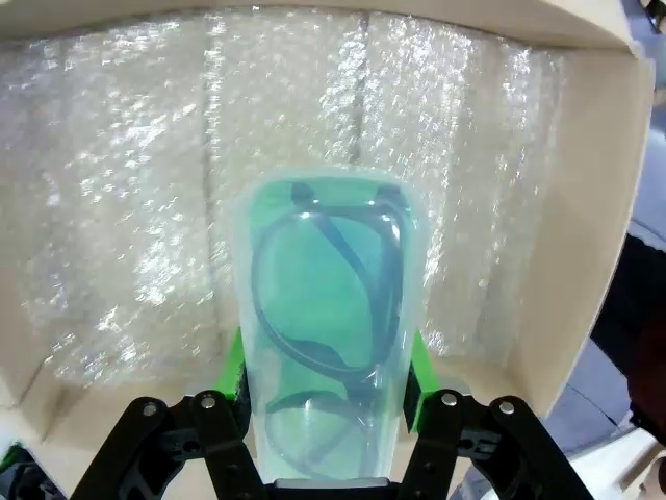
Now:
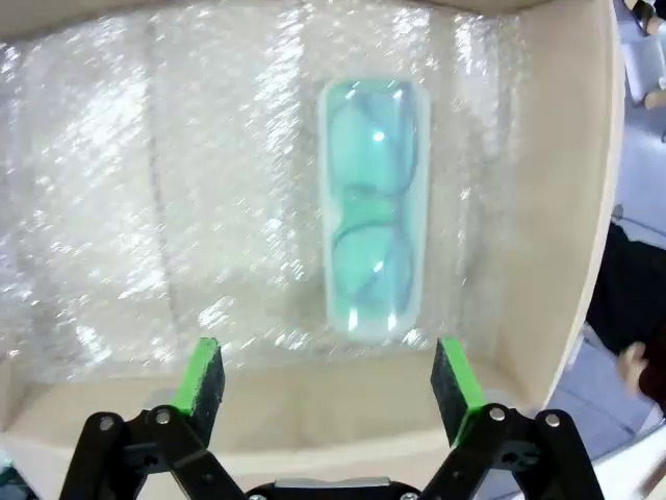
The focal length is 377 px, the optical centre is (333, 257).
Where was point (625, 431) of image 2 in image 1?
[610, 422]
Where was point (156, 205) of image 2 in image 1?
[208, 217]
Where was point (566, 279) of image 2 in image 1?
[583, 302]
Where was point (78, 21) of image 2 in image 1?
[127, 21]
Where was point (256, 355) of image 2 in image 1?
hidden
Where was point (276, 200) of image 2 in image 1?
hidden
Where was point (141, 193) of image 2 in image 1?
[193, 204]
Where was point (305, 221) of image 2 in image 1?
hidden
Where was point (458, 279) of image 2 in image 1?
[482, 292]
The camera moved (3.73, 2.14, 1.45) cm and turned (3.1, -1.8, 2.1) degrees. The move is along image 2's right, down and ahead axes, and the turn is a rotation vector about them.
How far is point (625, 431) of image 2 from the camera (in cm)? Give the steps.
In image 1: (610, 422)
Lens distortion: too large to triangulate
Depth by eye ≈ 142.5 cm
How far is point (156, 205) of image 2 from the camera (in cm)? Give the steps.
In image 1: (208, 217)
Lens distortion: too large to triangulate
Depth by eye ≈ 21.0 cm
